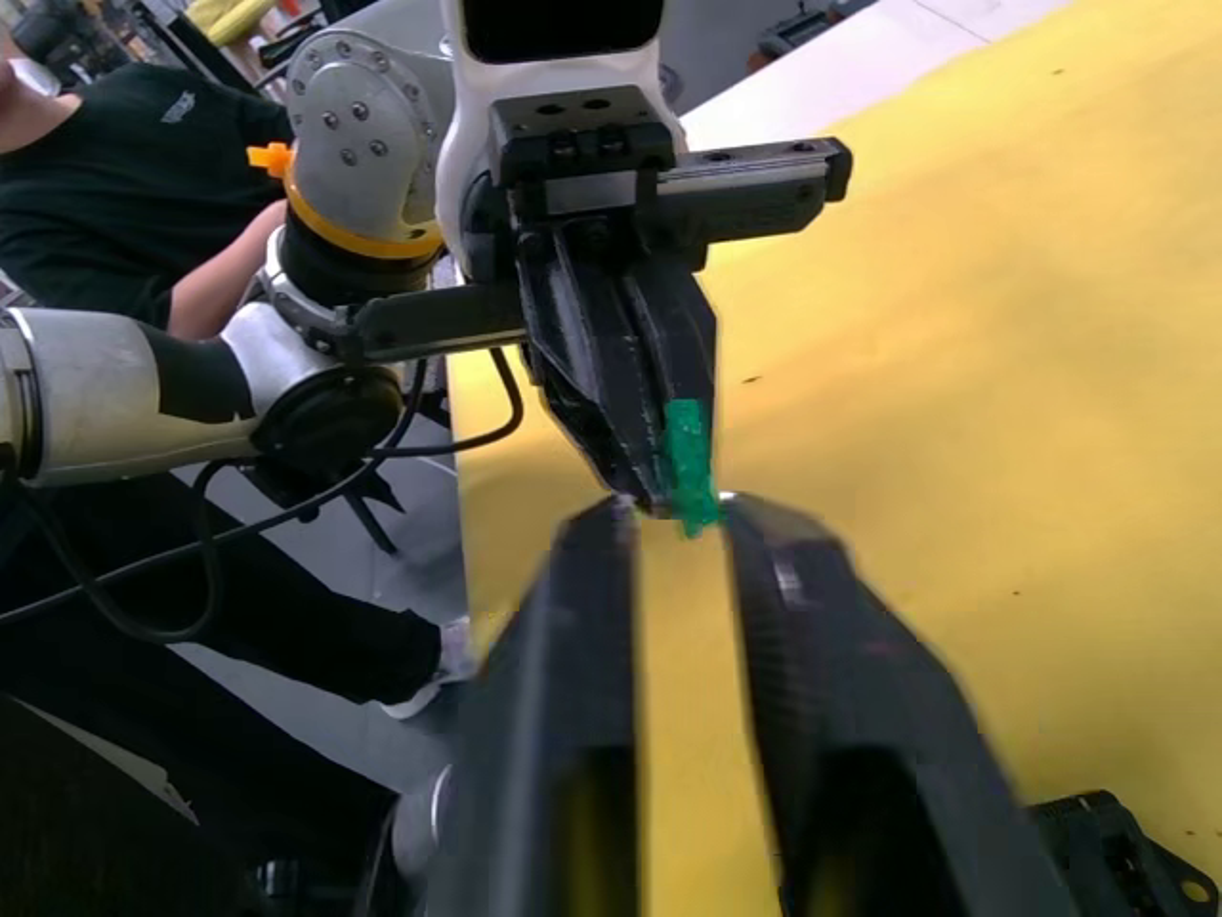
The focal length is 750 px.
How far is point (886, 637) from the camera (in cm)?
6.8
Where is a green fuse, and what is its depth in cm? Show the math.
Location: (694, 495)
Edges: (681, 400), (700, 533)
Size in the image = sqrt((700 - 681)**2 + (533 - 400)**2) = 134 px
Physical size ~ 2.0 cm
Depth = focal length * physical size / size in the image = 750 * 2.0 / 134 = 11.2 cm
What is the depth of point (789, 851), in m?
0.070
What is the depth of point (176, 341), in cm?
29.9
